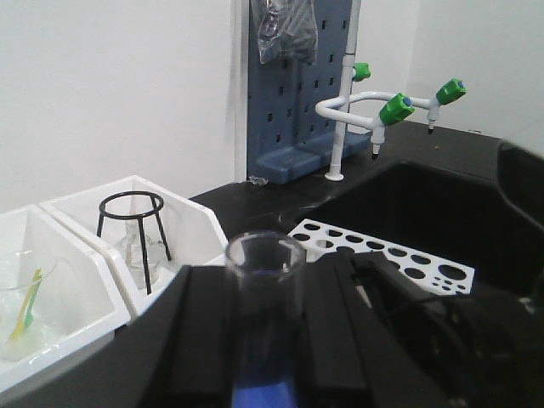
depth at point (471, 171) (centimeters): 105.7
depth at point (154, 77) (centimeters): 73.5
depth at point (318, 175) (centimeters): 101.1
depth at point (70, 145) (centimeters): 65.7
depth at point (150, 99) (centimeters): 74.1
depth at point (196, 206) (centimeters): 59.1
